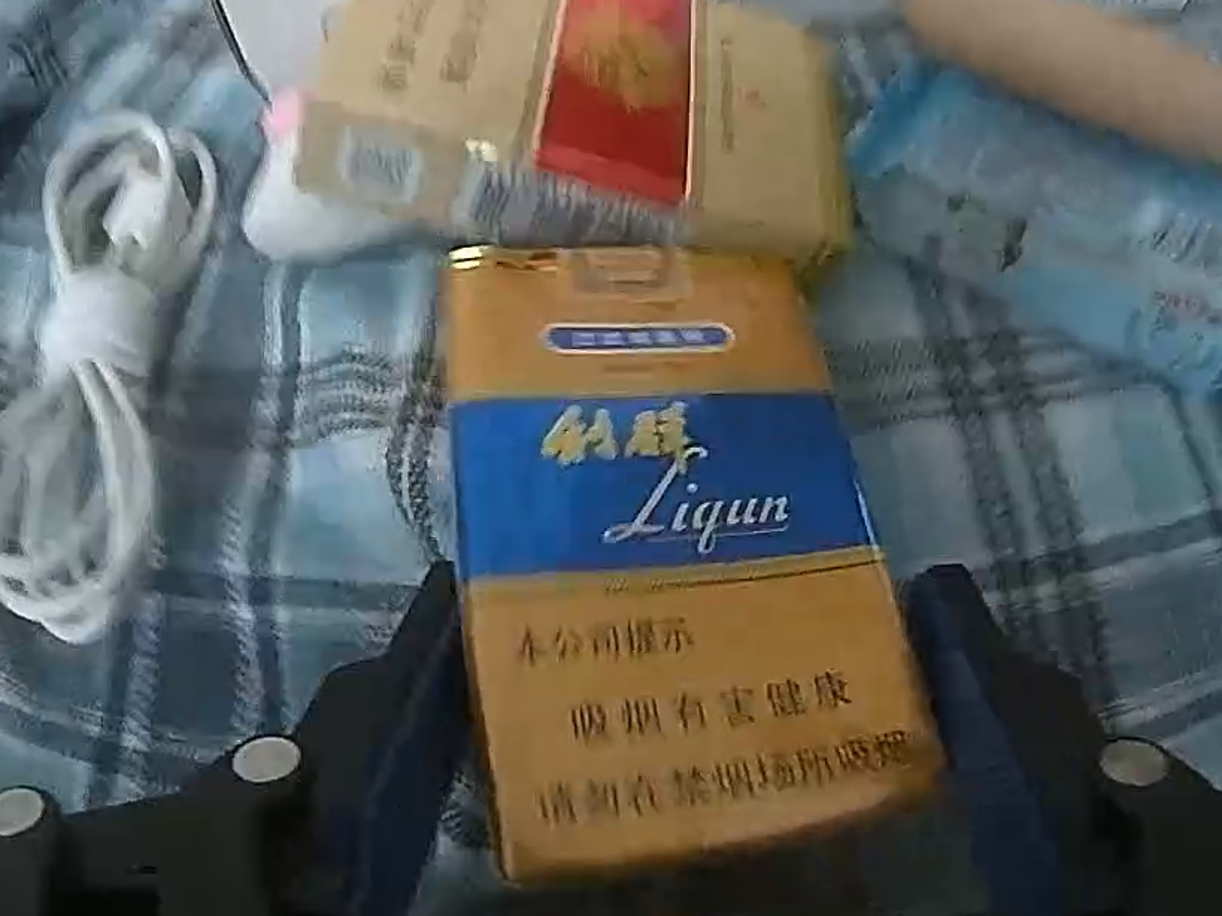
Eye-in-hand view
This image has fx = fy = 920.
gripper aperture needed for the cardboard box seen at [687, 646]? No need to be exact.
5 cm
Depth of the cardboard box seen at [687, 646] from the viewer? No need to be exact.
10 cm
